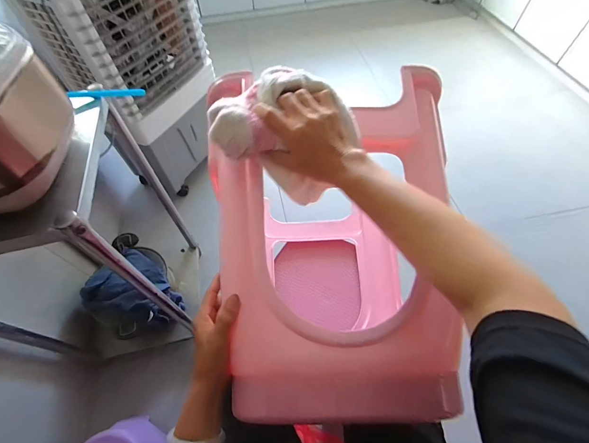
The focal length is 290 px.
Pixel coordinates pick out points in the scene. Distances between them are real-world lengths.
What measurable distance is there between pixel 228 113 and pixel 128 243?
36.75 inches

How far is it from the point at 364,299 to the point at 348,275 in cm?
6.8

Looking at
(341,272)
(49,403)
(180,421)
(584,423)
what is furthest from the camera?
(49,403)

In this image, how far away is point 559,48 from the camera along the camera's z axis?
199.2 centimetres

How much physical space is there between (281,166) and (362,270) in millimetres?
414

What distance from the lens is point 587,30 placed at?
182.7 cm

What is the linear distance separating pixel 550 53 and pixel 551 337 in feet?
8.927

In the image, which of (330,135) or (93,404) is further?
(93,404)

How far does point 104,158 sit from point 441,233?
1604 millimetres

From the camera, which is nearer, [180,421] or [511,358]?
[511,358]

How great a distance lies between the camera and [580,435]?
0.588ft

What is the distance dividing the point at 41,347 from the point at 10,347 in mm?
92

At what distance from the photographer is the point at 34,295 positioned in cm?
87.8

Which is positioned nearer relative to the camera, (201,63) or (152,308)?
(152,308)

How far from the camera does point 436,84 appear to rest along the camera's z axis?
492 mm

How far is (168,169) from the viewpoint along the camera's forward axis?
4.708 ft

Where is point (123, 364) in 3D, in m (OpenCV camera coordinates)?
(-0.675, 0.565, 1.154)

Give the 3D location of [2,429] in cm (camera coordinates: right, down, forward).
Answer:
(-75.5, 53.8, 74.7)

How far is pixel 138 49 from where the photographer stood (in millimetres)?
1026

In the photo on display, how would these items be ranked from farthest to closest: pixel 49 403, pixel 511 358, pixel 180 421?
pixel 49 403 → pixel 180 421 → pixel 511 358

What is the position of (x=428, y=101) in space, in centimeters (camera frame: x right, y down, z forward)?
(21.7, -19.5, 48.2)

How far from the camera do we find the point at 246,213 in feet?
1.319

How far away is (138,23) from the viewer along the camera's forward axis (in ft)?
3.247
